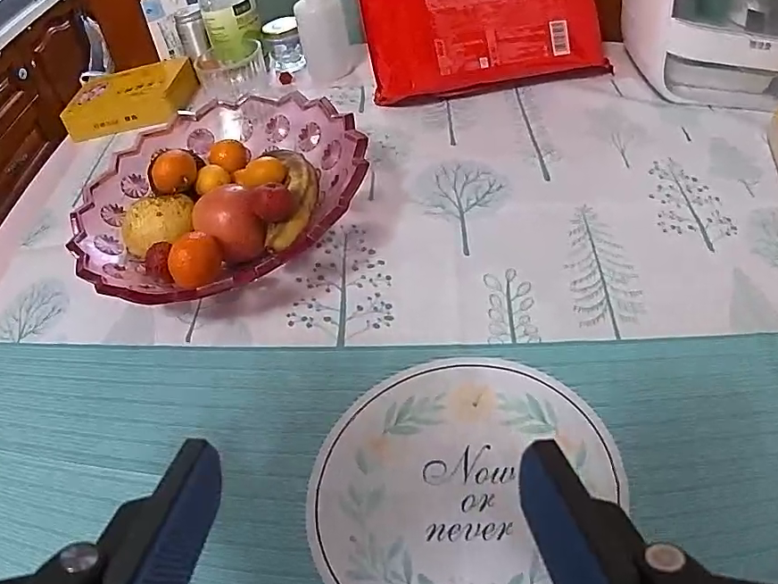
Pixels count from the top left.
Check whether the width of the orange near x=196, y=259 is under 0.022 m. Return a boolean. false
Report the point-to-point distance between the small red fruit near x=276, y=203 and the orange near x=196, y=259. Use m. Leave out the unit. 0.077
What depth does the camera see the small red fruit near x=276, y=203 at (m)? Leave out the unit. 0.421
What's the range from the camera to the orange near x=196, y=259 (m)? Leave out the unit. 0.395
